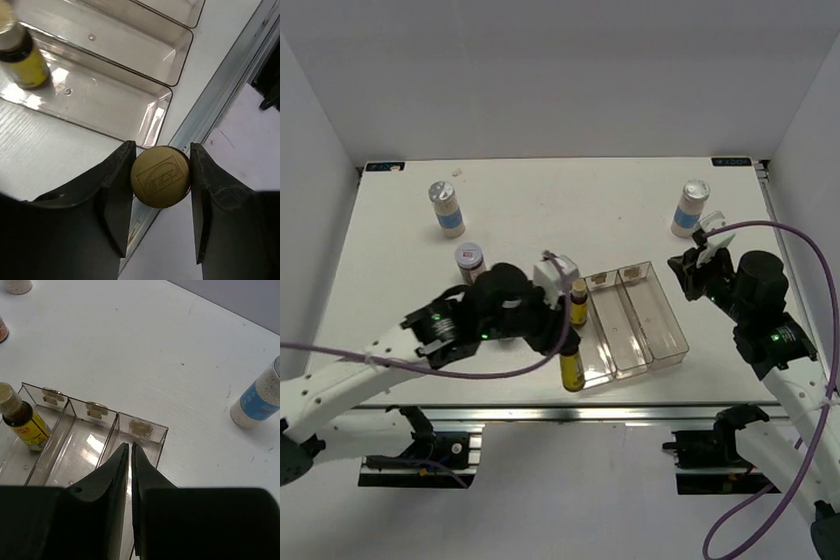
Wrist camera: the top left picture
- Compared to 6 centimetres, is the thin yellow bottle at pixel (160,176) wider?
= no
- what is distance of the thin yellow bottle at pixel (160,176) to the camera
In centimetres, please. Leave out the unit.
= 11.7
